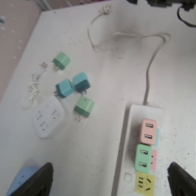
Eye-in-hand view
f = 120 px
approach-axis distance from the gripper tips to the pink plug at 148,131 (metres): 0.10
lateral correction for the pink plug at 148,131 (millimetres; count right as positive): 70
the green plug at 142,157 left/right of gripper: right
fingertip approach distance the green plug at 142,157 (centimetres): 7
